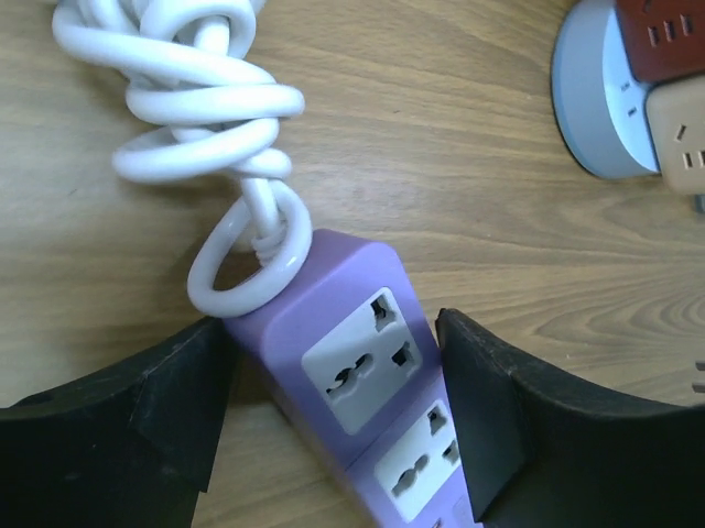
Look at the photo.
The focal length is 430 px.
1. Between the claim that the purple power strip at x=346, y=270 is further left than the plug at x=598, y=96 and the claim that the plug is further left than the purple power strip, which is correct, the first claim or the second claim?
the first claim
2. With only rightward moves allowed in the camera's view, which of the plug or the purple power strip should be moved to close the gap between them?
the purple power strip
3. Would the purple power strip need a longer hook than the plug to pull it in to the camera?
no
